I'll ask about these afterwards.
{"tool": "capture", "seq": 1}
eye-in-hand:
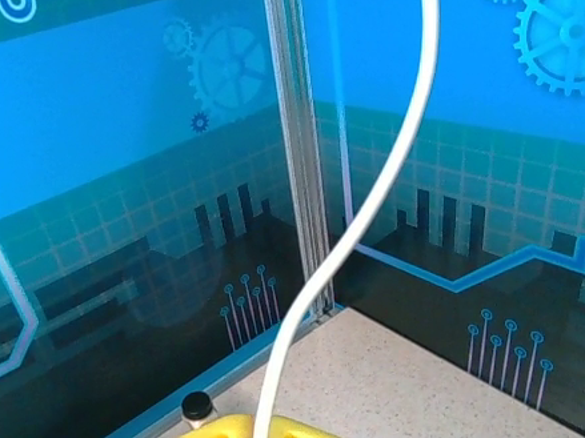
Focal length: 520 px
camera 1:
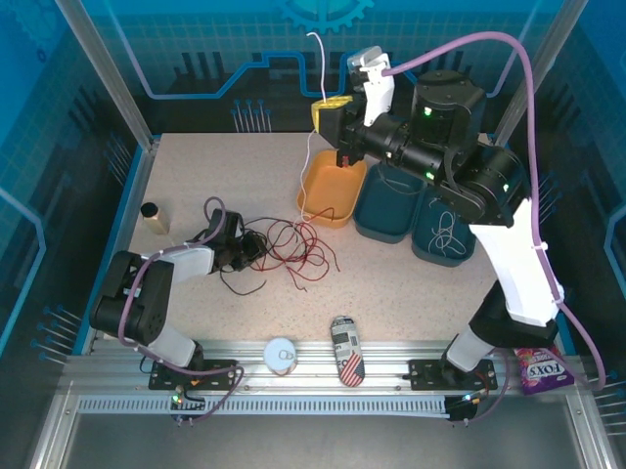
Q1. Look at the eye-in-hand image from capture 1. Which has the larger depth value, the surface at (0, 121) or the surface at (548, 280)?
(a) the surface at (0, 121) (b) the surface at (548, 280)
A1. (b) the surface at (548, 280)

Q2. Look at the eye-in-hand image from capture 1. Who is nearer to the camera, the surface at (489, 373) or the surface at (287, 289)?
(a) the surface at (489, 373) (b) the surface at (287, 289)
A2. (a) the surface at (489, 373)

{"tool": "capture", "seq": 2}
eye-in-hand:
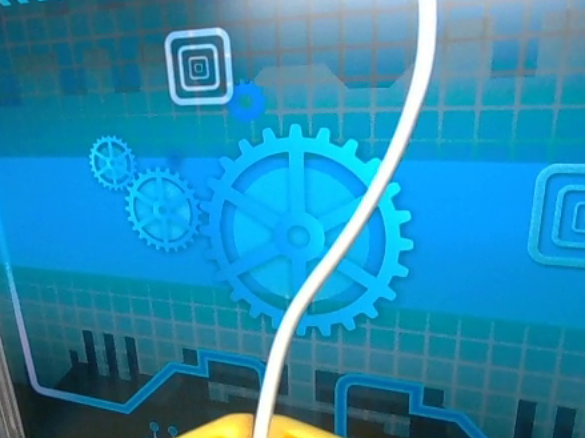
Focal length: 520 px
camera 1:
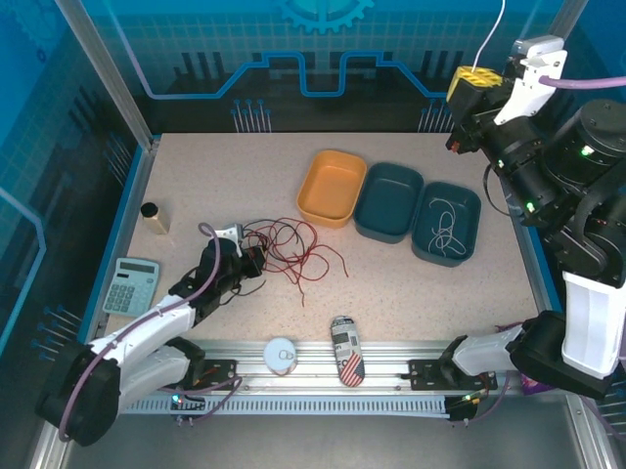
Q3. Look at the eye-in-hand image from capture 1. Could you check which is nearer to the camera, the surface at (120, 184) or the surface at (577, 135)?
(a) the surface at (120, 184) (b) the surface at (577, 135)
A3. (b) the surface at (577, 135)

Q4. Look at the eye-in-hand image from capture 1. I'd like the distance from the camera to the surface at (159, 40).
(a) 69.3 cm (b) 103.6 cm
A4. (a) 69.3 cm

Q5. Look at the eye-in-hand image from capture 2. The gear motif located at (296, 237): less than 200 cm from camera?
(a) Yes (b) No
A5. (a) Yes

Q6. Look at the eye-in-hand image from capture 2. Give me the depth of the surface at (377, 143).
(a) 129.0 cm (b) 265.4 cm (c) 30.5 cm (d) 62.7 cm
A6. (d) 62.7 cm

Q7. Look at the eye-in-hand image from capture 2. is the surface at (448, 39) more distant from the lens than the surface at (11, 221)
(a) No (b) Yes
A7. (a) No

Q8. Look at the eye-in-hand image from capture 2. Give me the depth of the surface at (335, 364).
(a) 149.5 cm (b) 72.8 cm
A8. (b) 72.8 cm

